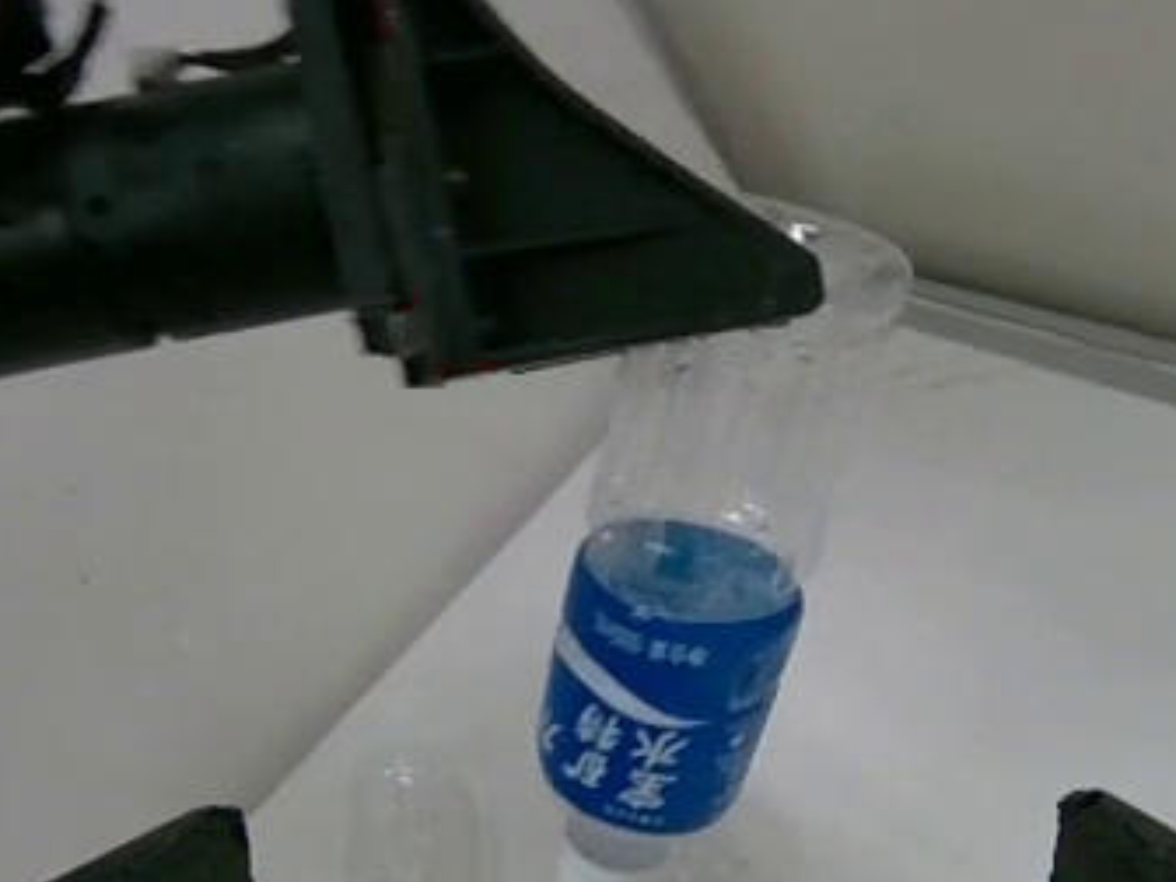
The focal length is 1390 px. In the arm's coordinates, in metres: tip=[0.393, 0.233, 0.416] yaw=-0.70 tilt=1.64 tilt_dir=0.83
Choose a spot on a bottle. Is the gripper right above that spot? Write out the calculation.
Bottle: at (729, 432)
Going straight down, the gripper lands: below the image
Offset right in the image ≈ -0.022 m
Offset up in the image ≈ 0.171 m
Image right, in the arm's axes = (cos(yaw), sin(yaw)) = (cos(-0.70), sin(-0.70)) = (0.765, -0.644)
Image up, in the arm's axes = (-sin(yaw), cos(yaw)) = (0.644, 0.765)
Move = offset right × image right + offset up × image up = -0.022 × (0.765, -0.644) + 0.171 × (0.644, 0.765) = (0.093, 0.145) m
Goal = tip + move = (0.393, 0.233) + (0.093, 0.145) = (0.486, 0.378) m
Length of the move = √(0.093² + 0.145²) = 0.172 m
Lined up (within 0.02 m)? 0.172 ≥ 0.02, so no
